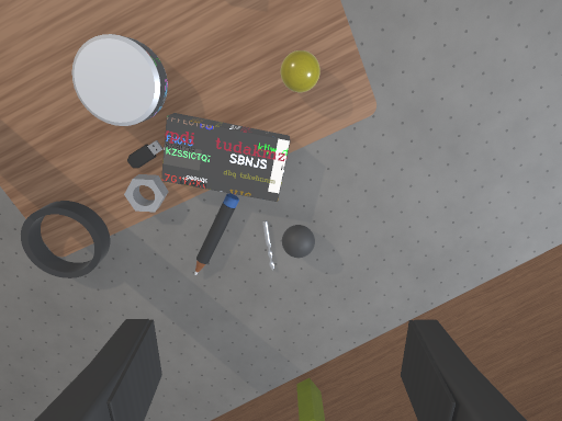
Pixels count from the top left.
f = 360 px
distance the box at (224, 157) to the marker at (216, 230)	10 centimeters
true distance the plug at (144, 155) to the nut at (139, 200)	5 centimeters
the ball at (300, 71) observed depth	34 centimeters
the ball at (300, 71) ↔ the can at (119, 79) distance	18 centimeters
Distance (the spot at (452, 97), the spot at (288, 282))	29 centimeters
